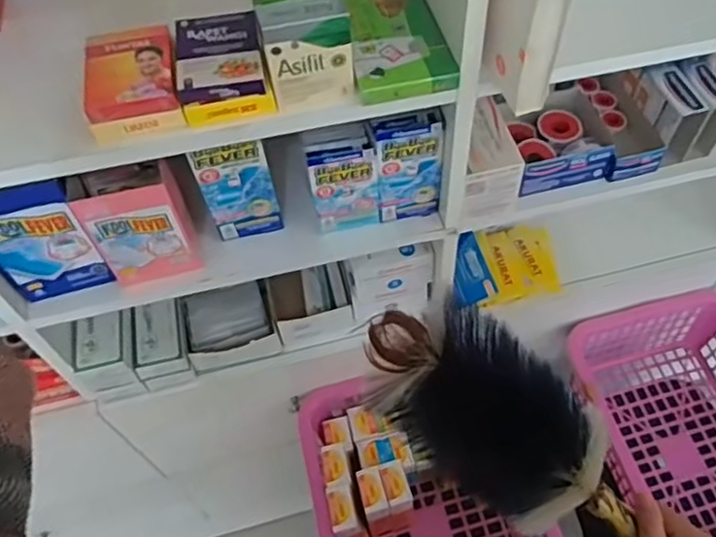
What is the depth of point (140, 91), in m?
0.54
